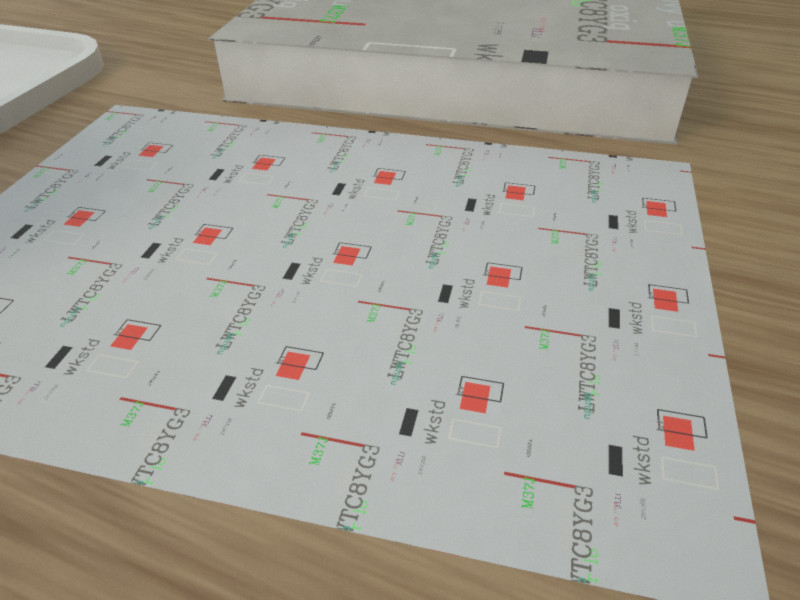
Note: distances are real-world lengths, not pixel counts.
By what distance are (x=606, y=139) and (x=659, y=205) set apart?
59mm

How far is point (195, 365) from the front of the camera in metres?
0.207

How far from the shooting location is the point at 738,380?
0.200 meters

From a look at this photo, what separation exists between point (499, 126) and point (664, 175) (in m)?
0.084

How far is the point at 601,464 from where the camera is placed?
0.178 m

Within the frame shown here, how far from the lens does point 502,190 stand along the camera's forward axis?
282 mm

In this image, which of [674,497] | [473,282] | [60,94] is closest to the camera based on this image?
[674,497]

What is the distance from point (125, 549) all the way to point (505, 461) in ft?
0.331

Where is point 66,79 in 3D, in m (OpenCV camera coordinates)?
(-0.187, -0.124, 0.362)

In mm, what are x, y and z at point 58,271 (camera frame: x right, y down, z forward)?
(-129, -11, 244)

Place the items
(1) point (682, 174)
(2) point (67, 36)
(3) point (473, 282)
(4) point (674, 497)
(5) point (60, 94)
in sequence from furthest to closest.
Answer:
(2) point (67, 36) → (5) point (60, 94) → (1) point (682, 174) → (3) point (473, 282) → (4) point (674, 497)

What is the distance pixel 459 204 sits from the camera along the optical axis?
0.901 feet

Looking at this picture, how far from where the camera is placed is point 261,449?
0.600 feet

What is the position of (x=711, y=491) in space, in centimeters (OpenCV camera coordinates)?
(8.2, 5.1, 17.1)

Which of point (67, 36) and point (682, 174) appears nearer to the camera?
point (682, 174)

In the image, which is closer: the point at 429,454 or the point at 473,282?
the point at 429,454

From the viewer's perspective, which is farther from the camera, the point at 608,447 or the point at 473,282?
the point at 473,282

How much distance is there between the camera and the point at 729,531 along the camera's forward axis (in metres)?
0.162

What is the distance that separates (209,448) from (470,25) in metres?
0.260

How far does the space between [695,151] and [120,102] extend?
300mm

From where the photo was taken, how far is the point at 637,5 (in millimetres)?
360

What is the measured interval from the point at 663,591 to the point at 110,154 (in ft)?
0.957

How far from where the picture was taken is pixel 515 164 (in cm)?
29.9
